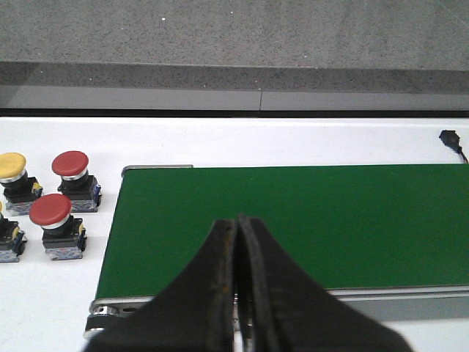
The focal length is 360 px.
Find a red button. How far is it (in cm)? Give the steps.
Location: (69, 164)
Endpoints: (52, 163), (87, 163)
Apparent size = 87 - 52 = 35 px
Physical size ~ 3.7 cm
Depth = focal length * physical size / apparent size = 360 * 3.7 / 35 = 38.1 cm
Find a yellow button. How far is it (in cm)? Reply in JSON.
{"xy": [12, 161], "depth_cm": 39.6}
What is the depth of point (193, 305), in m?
0.07
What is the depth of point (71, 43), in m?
0.55
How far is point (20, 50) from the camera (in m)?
0.53
